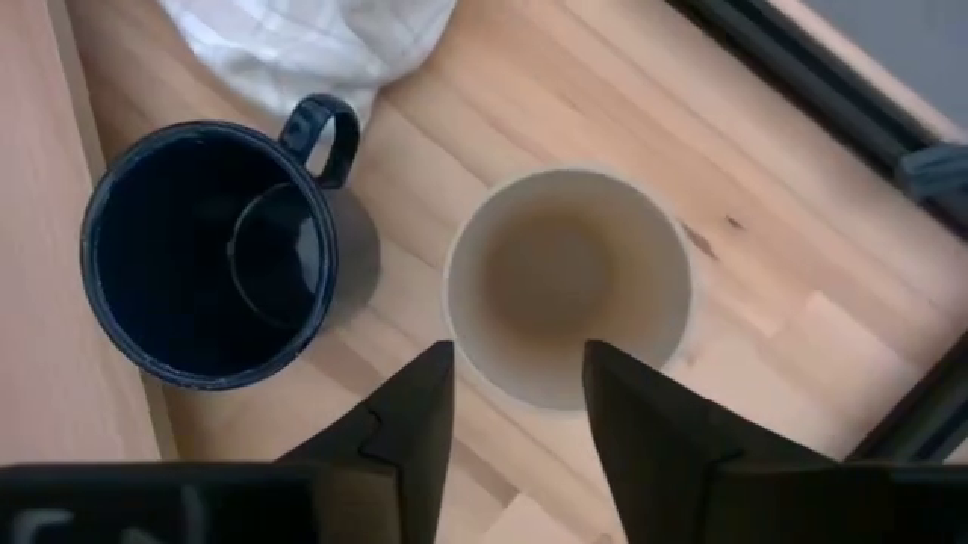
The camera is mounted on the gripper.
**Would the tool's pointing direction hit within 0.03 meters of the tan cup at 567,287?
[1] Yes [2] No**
[2]

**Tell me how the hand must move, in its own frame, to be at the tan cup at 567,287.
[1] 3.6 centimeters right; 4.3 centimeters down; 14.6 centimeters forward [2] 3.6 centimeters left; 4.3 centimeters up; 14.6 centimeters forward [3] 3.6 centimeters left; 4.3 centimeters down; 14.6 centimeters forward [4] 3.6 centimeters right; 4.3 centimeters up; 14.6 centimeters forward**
[1]

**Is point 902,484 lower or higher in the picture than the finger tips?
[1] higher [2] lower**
[2]

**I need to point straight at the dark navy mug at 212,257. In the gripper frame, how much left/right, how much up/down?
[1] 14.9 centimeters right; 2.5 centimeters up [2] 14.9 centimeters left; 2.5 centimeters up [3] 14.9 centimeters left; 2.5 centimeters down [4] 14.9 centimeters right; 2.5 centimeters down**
[3]

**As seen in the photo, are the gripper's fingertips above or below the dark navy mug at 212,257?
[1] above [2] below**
[2]

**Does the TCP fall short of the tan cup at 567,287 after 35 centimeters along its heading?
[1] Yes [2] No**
[2]

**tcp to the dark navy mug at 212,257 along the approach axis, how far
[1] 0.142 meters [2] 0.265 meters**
[1]

